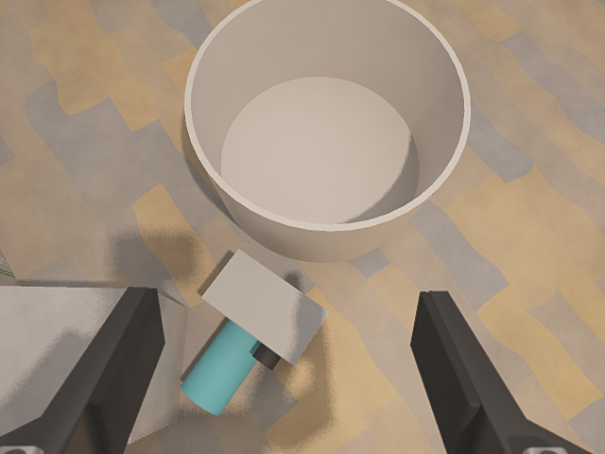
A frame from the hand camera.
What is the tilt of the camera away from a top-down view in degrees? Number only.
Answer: 18
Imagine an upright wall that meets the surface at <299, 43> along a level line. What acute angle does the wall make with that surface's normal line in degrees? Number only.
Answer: 88
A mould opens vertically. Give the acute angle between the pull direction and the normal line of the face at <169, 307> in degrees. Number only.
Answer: 90
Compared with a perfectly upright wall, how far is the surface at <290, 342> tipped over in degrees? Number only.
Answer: 90
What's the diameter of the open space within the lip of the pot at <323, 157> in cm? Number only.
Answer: 15.8
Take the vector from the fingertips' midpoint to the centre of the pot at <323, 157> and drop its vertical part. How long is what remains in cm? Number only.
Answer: 13.8
